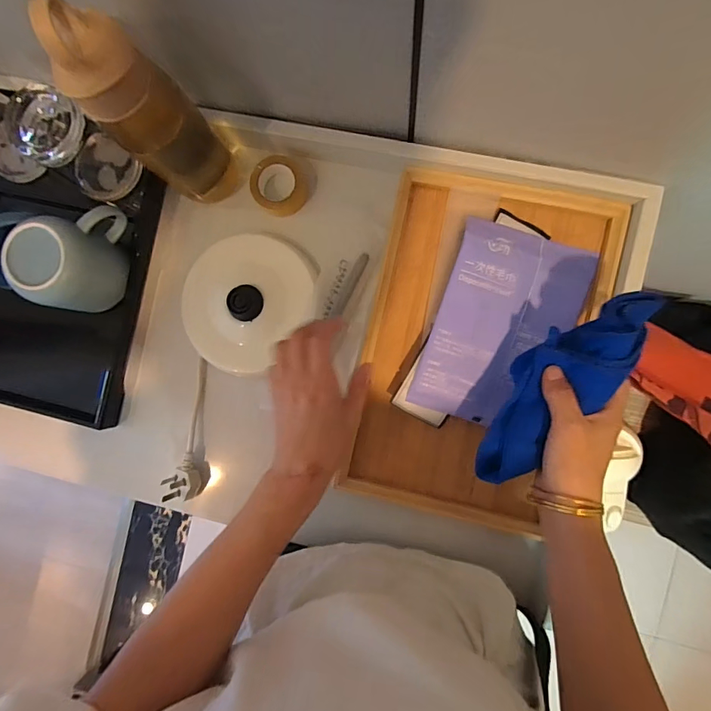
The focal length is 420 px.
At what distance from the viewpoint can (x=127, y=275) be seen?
0.461 meters

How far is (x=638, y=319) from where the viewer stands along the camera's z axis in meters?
0.299

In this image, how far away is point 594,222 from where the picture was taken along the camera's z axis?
41.3 centimetres

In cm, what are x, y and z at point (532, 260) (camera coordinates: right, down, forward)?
(17.1, -9.1, 40.7)

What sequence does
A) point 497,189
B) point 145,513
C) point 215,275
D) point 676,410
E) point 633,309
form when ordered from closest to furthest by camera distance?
point 633,309 < point 497,189 < point 215,275 < point 676,410 < point 145,513

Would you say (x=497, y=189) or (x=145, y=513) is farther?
(x=145, y=513)

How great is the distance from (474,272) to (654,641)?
56.87 inches

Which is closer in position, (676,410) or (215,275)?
(215,275)

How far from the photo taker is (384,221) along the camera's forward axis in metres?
0.437

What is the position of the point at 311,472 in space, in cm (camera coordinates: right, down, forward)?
(-3.3, 8.7, 31.6)

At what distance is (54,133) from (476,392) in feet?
1.513

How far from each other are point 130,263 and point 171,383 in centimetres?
13.8

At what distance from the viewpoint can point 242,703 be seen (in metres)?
0.218

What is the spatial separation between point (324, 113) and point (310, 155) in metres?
0.052

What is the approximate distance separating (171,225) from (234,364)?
0.559 ft

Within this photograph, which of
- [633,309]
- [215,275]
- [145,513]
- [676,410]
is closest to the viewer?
[633,309]

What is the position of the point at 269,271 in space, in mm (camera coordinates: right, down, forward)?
(-92, -89, 449)

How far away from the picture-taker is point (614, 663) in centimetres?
27.8

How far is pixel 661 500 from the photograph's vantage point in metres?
0.751

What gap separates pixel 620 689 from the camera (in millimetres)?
273

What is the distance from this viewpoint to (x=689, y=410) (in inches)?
22.32

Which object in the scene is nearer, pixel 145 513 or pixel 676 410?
pixel 676 410

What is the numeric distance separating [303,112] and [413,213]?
0.143 meters
